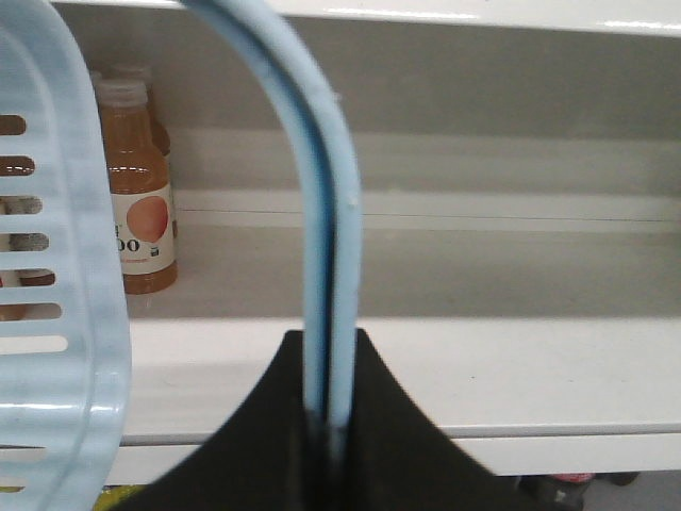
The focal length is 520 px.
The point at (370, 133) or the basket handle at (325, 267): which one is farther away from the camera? point at (370, 133)
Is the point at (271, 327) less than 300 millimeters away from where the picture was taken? No.
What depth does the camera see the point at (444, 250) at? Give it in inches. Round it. 23
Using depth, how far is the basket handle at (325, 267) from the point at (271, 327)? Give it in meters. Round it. 0.38
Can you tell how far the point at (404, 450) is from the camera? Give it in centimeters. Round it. 7
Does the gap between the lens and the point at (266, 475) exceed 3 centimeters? Yes.
